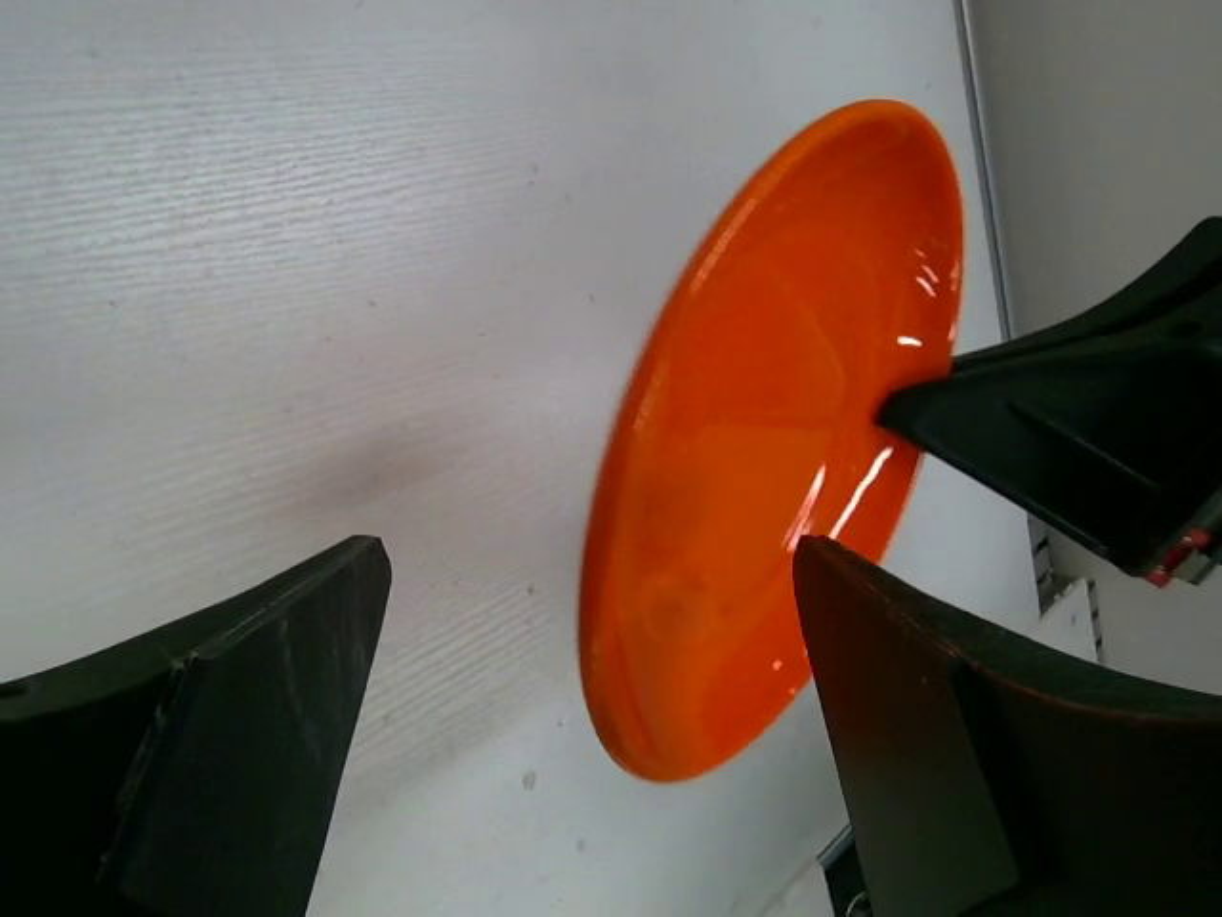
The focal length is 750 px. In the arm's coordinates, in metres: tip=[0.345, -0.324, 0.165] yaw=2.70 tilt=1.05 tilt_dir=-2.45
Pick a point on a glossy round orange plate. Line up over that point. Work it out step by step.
Glossy round orange plate: pixel (816, 300)
Going straight down, the gripper lands at: (348, 520)
Error right in the image ~ 0.047 m
Error up in the image ~ 0.053 m
Image right, in the arm's axes = (cos(yaw), sin(yaw)) = (cos(2.70), sin(2.70)) = (-0.904, 0.427)
Image up, in the arm's axes = (-sin(yaw), cos(yaw)) = (-0.427, -0.904)
Move = error right * image right + error up * image up = 0.047 * (-0.904, 0.427) + 0.053 * (-0.427, -0.904) = (-0.065, -0.028) m
New position = tip + move = (0.345, -0.324) + (-0.065, -0.028) = (0.280, -0.352) m
Distance to move = sqrt((-0.065)**2 + (-0.028)**2) = 0.071 m
Already lined up (within 0.02 m)? 0.071 >= 0.02, so no
